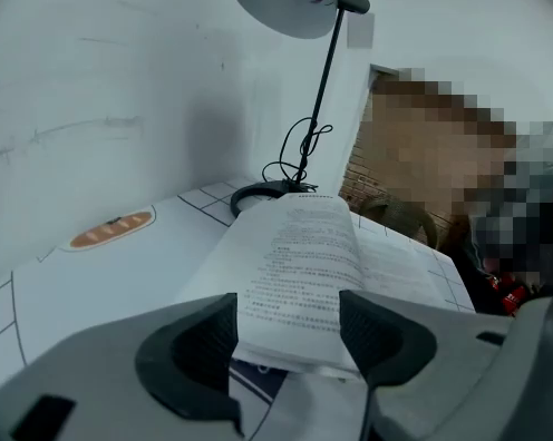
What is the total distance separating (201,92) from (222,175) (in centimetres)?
19.5

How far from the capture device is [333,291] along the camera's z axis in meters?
0.135

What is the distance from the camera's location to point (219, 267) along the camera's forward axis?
0.187 meters

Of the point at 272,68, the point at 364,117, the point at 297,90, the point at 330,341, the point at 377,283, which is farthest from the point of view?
the point at 364,117

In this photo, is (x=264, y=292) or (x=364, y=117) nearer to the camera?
(x=264, y=292)

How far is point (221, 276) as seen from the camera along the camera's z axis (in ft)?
0.569

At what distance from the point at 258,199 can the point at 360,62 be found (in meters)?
1.069

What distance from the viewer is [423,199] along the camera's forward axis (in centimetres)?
95.1

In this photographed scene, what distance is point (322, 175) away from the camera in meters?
1.079

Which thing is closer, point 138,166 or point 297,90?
point 138,166

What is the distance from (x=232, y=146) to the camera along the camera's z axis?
39.8 centimetres

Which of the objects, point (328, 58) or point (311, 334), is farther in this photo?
point (328, 58)

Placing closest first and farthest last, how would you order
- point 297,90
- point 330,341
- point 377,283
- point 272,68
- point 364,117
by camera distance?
1. point 330,341
2. point 377,283
3. point 272,68
4. point 297,90
5. point 364,117

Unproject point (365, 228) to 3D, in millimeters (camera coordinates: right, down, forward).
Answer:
(195, 20, 343)

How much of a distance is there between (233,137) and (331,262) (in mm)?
373

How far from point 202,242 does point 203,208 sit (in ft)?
0.286

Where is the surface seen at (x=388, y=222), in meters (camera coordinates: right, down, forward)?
(0.787, 0.019, 1.043)

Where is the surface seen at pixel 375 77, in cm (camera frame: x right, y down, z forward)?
(64.5, -95.8, 79.3)

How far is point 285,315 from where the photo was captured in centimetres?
12.2

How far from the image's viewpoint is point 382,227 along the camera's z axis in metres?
0.368

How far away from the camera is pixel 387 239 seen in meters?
0.321

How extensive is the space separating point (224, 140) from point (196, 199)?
0.163 m

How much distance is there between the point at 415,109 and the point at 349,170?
64.0 cm
